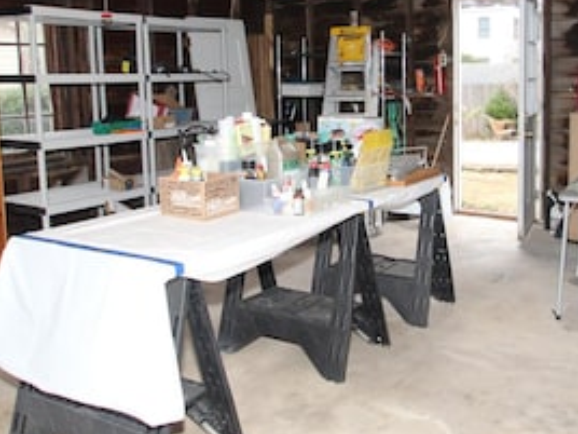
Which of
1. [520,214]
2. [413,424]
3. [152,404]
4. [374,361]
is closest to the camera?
[152,404]

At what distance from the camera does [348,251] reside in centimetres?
323

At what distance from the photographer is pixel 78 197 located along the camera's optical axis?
5.55 m

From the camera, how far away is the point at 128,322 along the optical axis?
7.53 ft

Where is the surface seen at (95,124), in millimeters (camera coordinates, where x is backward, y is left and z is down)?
(-5554, 1504, -754)

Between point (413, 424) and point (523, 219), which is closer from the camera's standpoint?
point (413, 424)

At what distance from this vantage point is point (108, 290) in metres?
2.36

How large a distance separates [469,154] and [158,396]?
8.30m

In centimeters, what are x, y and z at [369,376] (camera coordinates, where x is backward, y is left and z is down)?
(-336, -41, 78)

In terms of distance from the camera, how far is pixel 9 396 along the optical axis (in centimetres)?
342

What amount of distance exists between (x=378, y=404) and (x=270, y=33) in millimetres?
5362

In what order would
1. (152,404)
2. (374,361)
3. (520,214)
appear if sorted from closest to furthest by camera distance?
(152,404)
(374,361)
(520,214)

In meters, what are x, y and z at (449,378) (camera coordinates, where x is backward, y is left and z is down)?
(-3.28, -0.79, 0.78)

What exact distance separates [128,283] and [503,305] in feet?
8.95

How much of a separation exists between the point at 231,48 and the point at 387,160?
3.53 m

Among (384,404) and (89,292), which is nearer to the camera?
(89,292)

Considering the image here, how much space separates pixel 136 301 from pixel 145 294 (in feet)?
0.12

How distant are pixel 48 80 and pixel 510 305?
3640 mm

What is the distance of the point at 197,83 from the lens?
668cm

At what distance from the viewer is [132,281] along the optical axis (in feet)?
7.56

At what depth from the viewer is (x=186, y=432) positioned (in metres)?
2.95

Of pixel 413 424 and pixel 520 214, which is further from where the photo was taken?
pixel 520 214

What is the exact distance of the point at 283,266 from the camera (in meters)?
5.29
